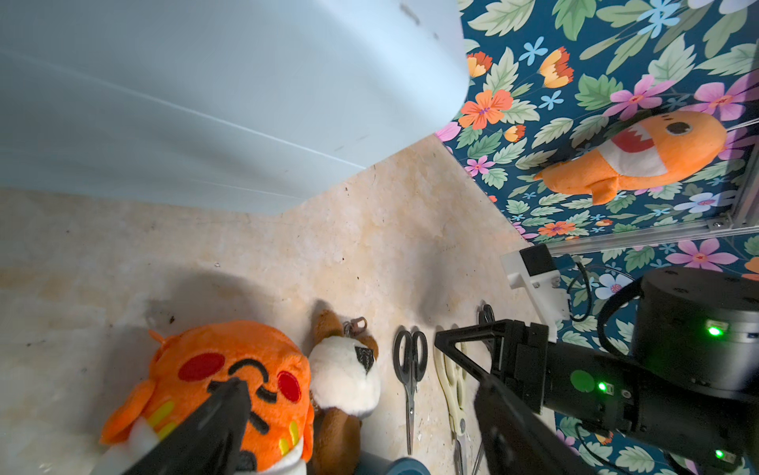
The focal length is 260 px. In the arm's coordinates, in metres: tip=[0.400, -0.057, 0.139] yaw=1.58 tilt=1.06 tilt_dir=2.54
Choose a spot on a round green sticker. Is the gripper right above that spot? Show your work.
Round green sticker: at (582, 381)
Going straight down, the gripper lands at: (275, 372)
Gap right in the image ≈ 0.180 m
Gap up in the image ≈ -0.013 m
Image right, in the arm's axes = (cos(yaw), sin(yaw)) = (cos(1.58), sin(1.58)) = (-0.009, 1.000)
Image up, in the arm's axes = (-sin(yaw), cos(yaw)) = (-1.000, -0.009)
Move = gap right × image right + gap up × image up = 0.180 × (-0.009, 1.000) + (-0.013) × (-1.000, -0.009) = (0.011, 0.180) m
New position = tip + move = (0.400, -0.057) + (0.011, 0.180) = (0.411, 0.123) m
Length of the move = √(0.011² + 0.180²) = 0.180 m
Lined up (within 0.02 m)? 0.180 ≥ 0.02, so no
